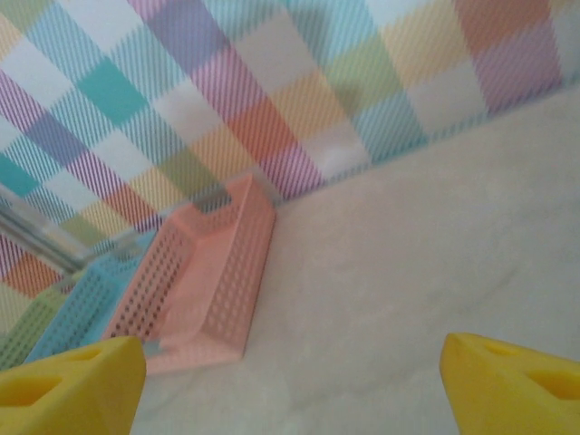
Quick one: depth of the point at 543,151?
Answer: 38.5 cm
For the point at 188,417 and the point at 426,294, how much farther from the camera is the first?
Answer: 6.6 cm
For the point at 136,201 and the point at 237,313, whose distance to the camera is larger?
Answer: the point at 136,201
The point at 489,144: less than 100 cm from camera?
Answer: yes
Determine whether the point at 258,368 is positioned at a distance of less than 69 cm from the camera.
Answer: yes
